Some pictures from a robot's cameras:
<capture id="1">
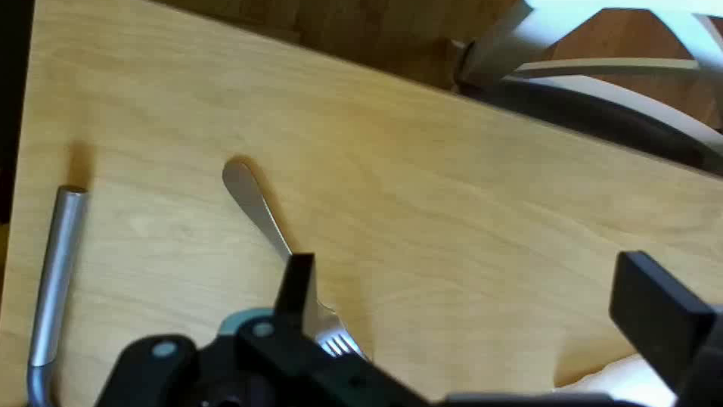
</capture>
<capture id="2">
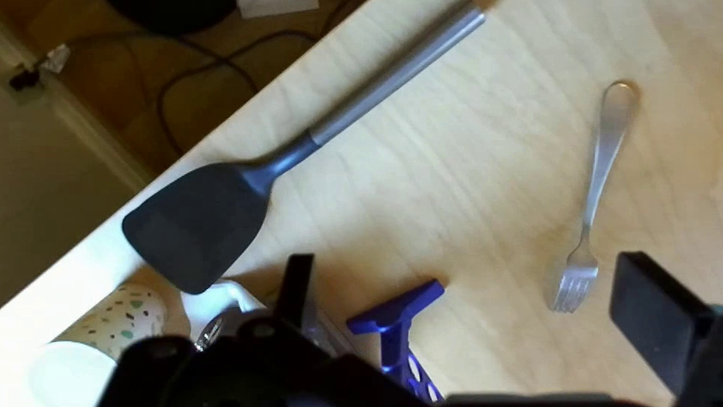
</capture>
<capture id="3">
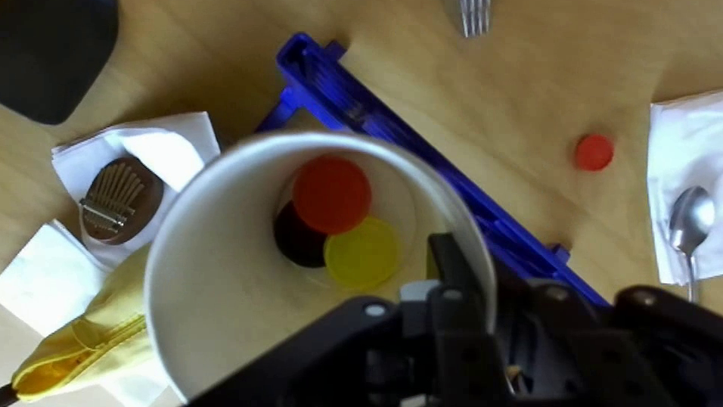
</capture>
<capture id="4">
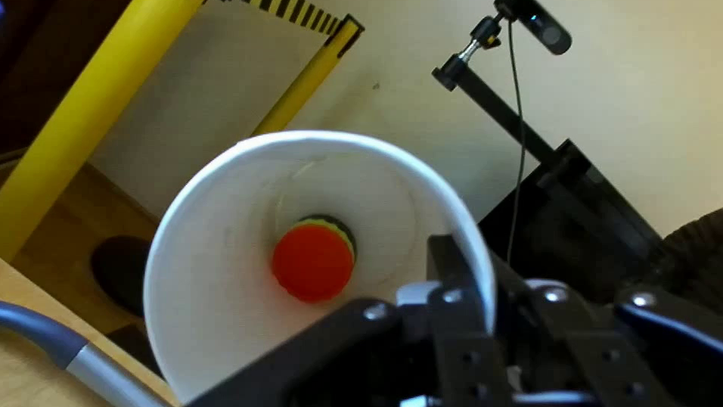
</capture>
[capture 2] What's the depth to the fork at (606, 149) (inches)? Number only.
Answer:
17.6
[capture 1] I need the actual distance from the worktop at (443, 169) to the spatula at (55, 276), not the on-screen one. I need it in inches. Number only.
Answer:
13.0
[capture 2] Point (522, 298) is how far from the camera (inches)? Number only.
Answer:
20.1
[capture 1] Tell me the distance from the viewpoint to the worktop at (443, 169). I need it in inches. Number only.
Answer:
17.2
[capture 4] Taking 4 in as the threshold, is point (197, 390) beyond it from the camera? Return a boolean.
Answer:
true
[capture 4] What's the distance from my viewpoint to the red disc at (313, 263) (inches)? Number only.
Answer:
8.7
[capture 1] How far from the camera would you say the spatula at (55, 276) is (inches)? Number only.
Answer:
18.2
